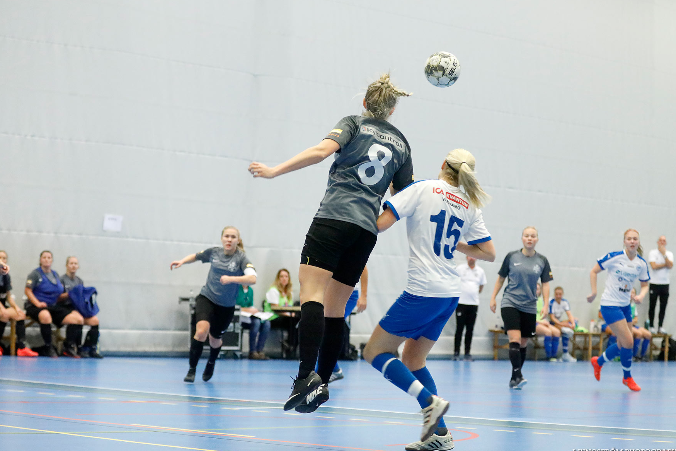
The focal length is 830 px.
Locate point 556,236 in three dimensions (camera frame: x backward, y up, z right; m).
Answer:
(-18.39, -0.24, 4.85)

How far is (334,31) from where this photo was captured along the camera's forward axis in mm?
15624

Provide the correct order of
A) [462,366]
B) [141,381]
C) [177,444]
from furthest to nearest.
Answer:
1. [462,366]
2. [141,381]
3. [177,444]

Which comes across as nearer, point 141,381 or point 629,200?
point 141,381

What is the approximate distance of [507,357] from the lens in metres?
17.8

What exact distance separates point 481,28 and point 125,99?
25.1 feet

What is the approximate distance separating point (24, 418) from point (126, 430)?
776 millimetres

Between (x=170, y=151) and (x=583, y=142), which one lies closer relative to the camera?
(x=170, y=151)

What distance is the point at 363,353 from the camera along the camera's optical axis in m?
4.66

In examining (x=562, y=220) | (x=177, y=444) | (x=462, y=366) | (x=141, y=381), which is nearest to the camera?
(x=177, y=444)

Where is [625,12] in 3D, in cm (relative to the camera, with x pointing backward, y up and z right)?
(-1944, 500, 673)

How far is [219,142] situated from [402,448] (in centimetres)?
1098

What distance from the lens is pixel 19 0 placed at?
13.5 m

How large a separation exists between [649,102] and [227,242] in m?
14.2

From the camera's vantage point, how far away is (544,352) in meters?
18.3

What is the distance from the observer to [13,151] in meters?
13.4

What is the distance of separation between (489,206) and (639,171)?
4.61 m

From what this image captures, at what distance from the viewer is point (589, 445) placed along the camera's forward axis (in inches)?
176

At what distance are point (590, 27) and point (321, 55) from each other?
707 cm

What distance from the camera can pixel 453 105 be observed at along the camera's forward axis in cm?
1706

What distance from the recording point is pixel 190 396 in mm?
6982

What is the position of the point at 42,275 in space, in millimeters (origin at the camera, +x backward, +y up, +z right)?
(-12937, -780, -4606)
